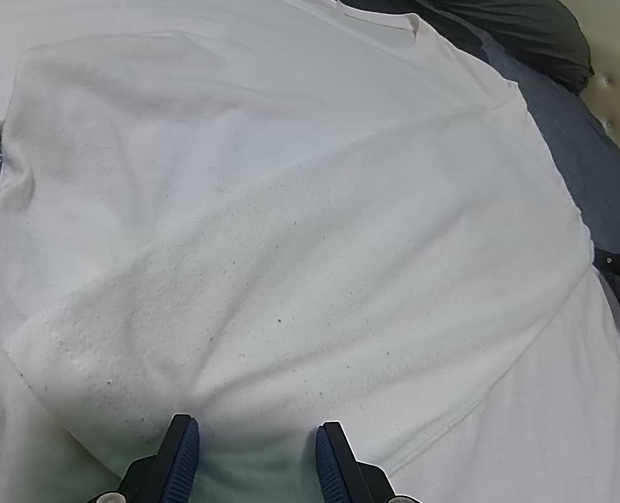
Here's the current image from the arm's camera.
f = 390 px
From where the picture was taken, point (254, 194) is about 5.7 inches away.
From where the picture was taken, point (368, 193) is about 7.0 inches away.
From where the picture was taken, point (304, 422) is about 4.4 inches away.
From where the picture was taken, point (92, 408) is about 3.3 inches away.
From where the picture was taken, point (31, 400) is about 3.1 inches away.
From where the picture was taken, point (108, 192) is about 4.6 inches away.
